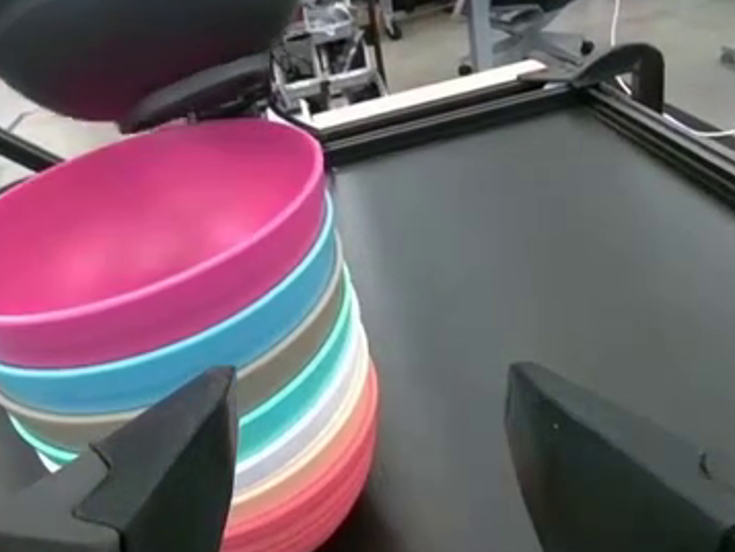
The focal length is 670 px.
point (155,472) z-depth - 6.7 centimeters
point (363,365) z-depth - 27.8 centimeters
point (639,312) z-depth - 42.0 centimeters
